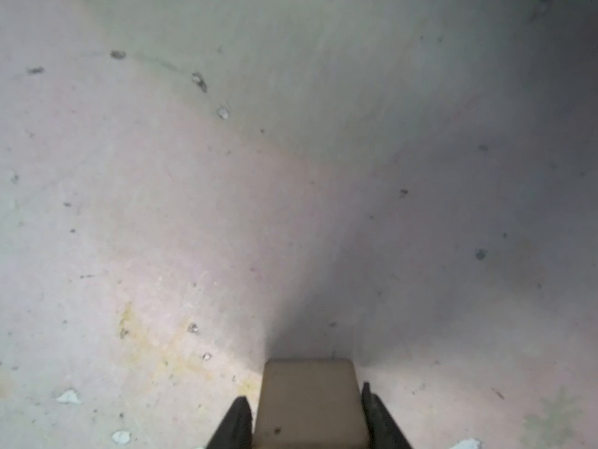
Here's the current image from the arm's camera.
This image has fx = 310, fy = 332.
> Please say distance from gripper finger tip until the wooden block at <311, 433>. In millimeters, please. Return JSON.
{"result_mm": 19}
